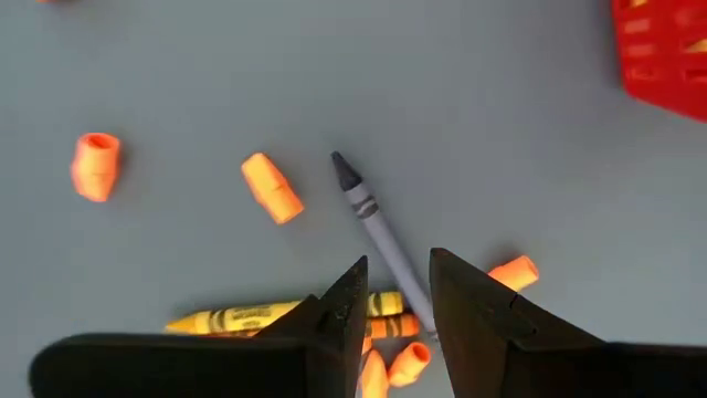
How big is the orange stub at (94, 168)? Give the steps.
Physical size: about 2.4 cm
Edge pixels: (87, 198), (104, 132)
Size in pixels = sqrt((104 - 87)^2 + (198 - 132)^2) = 68 px
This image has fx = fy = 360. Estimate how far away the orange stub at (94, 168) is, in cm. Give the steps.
Distance from the camera = focal length * physical size / size in pixels = 360 * 2.4 / 68 = 12.7 cm
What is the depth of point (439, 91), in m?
0.124
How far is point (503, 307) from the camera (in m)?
0.068
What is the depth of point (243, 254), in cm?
13.7
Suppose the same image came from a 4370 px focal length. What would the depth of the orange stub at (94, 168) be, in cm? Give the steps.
Distance from the camera = focal length * physical size / size in pixels = 4370 * 2.4 / 68 = 154.2 cm
